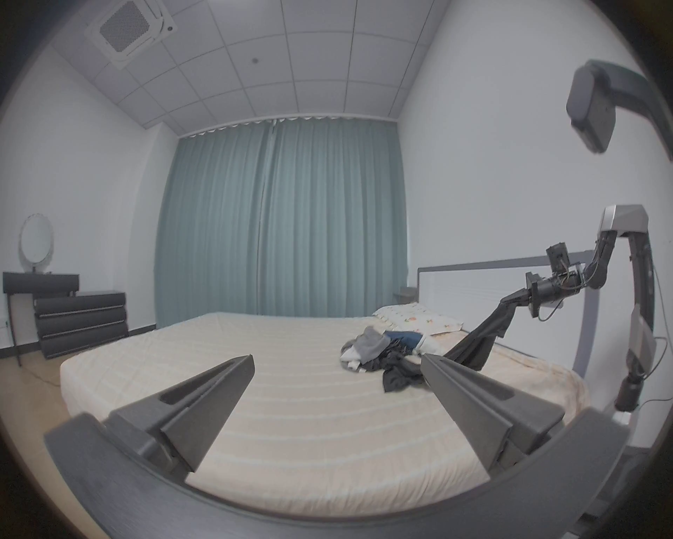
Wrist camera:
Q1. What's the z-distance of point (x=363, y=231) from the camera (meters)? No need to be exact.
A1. 2.0

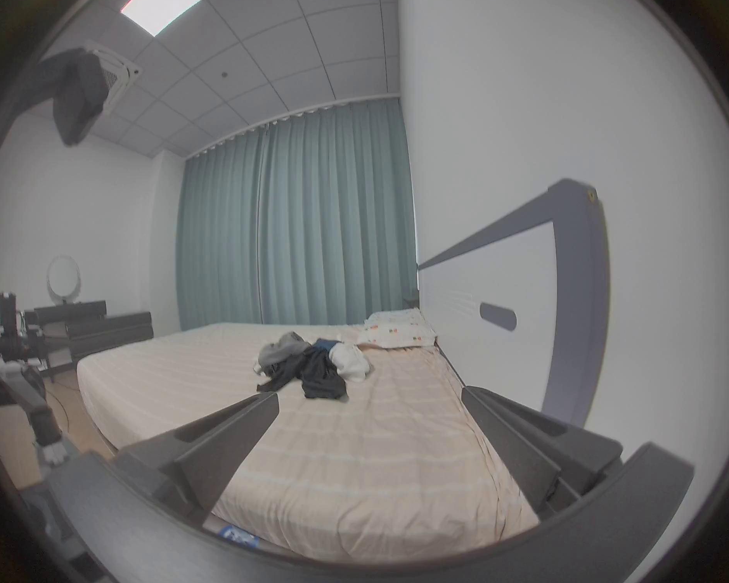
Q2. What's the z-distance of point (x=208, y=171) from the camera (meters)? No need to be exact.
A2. 2.2

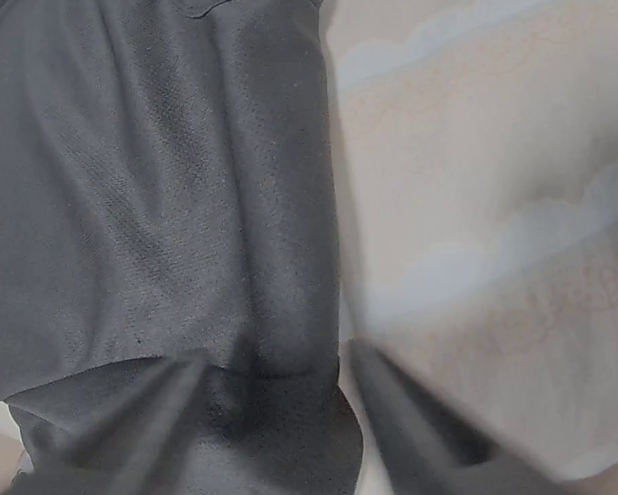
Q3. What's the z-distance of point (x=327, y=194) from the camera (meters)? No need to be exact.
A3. 0.1

